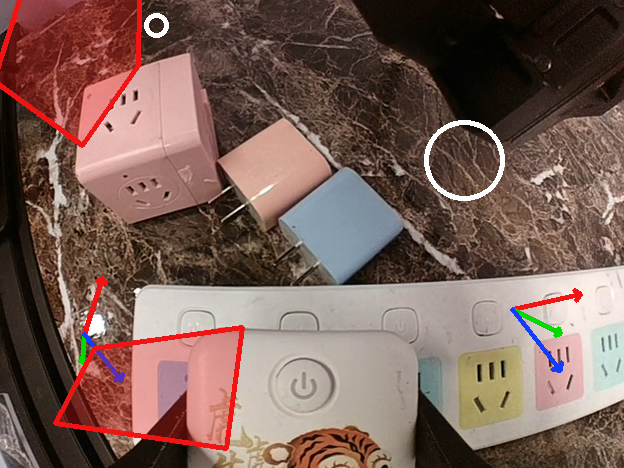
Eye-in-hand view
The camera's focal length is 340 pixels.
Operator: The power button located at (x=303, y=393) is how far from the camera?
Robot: Roughly 0.063 metres.
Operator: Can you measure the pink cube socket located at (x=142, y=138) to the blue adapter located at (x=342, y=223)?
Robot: My estimate is 0.089 metres.
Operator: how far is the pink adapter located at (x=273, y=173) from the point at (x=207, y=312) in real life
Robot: Best guess: 0.065 metres.
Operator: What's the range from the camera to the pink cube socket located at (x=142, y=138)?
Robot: Somewhere near 0.119 metres.
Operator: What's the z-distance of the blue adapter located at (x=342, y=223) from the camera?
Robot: Roughly 0.144 metres.
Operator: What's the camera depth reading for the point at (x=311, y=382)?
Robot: About 0.064 metres from the camera.
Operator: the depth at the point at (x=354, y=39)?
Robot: I'd estimate 0.203 metres.
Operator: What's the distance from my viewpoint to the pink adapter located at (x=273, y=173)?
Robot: Approximately 0.147 metres.
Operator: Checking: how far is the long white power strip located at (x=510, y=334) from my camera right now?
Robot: The long white power strip located at (x=510, y=334) sits about 0.123 metres away.
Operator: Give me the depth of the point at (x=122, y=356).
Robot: That's 0.139 metres.
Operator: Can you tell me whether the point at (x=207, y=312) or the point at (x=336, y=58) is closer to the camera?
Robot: the point at (x=207, y=312)
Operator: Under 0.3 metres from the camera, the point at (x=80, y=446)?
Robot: yep
